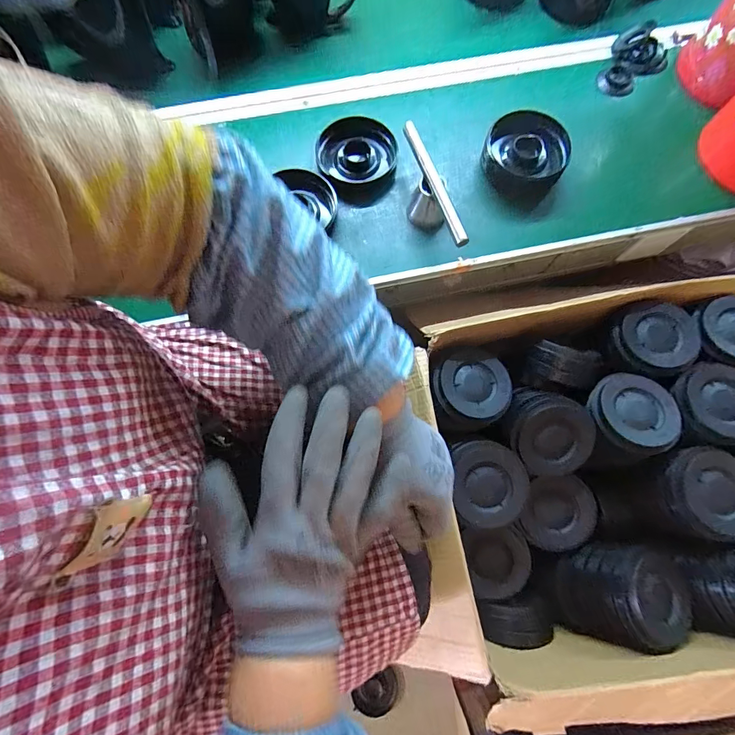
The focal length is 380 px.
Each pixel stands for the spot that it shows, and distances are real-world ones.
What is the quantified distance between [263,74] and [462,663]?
104.3cm

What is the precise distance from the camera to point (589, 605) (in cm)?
53.0

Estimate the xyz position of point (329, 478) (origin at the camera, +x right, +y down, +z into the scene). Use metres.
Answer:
(-0.024, 0.070, 0.240)

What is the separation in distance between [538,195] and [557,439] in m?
0.368

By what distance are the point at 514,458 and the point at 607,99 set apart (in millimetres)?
636

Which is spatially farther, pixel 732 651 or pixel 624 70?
pixel 624 70

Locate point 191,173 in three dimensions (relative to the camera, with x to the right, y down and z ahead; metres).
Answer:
(-0.100, -0.110, 0.216)

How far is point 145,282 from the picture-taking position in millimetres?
231

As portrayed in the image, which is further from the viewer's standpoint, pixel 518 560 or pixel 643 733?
pixel 643 733

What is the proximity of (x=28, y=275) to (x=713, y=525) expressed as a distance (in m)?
0.750

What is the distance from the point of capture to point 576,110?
0.650 meters

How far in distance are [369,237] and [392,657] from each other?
519mm

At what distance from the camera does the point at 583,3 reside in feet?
2.220

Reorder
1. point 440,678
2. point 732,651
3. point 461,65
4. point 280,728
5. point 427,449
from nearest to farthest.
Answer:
point 280,728 → point 427,449 → point 732,651 → point 461,65 → point 440,678

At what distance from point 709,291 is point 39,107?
80.3 centimetres

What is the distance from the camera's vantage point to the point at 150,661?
0.662ft

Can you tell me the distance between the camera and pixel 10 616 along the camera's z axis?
0.534ft

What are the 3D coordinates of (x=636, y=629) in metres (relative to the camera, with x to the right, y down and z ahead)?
(0.352, 0.343, 0.498)

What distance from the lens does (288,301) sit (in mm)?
250

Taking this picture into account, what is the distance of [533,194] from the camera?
1.900 ft

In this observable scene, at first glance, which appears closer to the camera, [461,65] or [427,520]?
[427,520]

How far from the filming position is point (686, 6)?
0.712 meters

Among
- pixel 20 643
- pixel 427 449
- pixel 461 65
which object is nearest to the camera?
pixel 20 643
